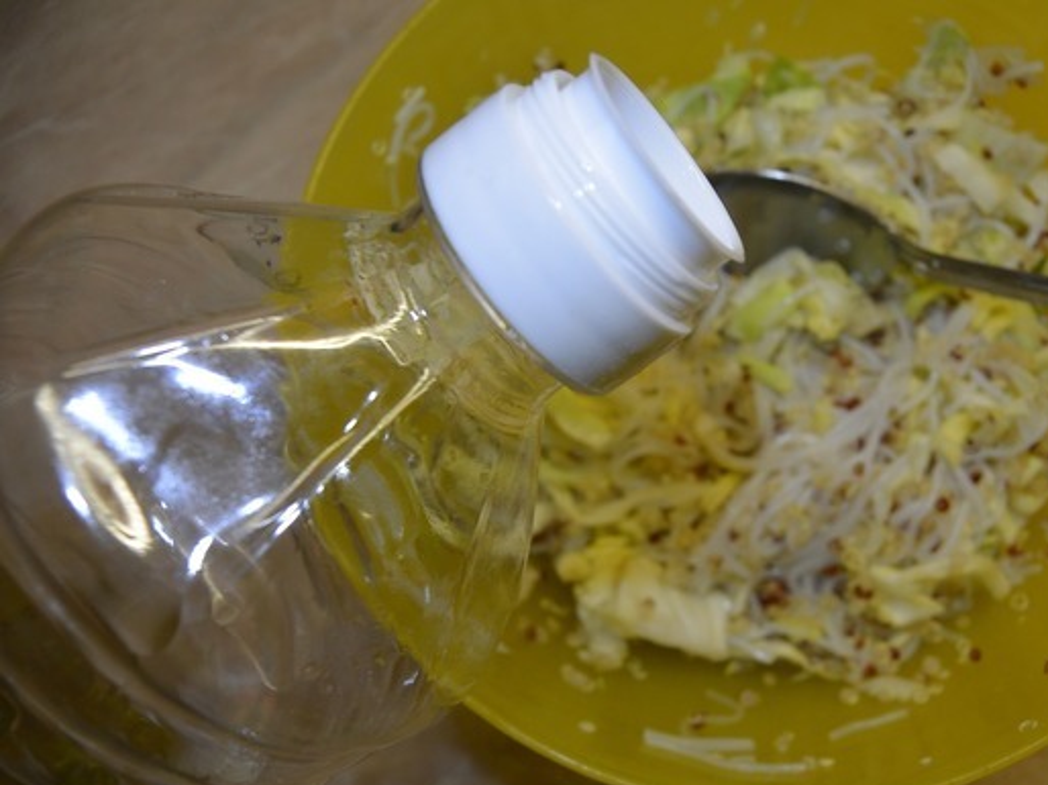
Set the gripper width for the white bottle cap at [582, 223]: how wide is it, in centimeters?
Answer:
3.2 centimeters
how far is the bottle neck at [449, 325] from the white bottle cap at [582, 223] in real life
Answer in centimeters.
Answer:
3.1 centimeters
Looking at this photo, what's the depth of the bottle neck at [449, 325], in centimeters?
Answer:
21.1 centimeters
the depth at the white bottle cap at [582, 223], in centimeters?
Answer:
18.7 centimeters
